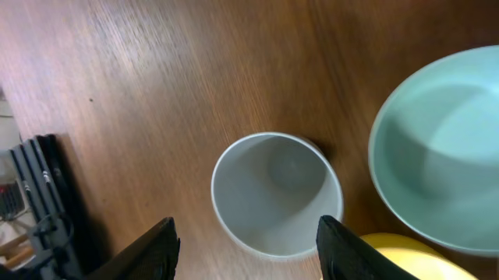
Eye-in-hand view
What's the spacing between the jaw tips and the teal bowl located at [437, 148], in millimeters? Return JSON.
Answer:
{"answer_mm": 174}
